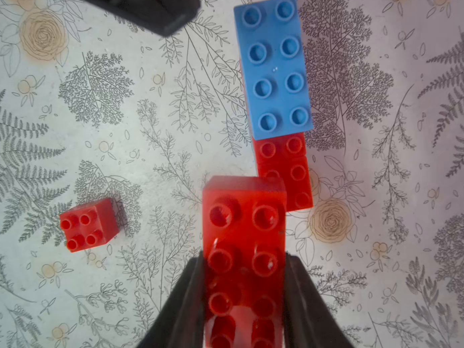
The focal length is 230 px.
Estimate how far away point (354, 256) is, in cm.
20.4
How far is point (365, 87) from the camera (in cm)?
19.0
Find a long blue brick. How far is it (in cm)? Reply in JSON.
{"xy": [274, 65], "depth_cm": 11.2}
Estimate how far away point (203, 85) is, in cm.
19.0
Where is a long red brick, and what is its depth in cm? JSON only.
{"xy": [245, 218], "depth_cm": 7.9}
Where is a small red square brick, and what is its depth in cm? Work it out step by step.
Position in the image: (88, 225)
Edges: (83, 205), (96, 246)
Apparent span = sqrt((96 - 83)**2 + (246 - 205)**2) = 43 px
True span ~ 3.2 cm
Distance from the camera = focal length * true span / apparent span = 230 * 3.2 / 43 = 17.1 cm
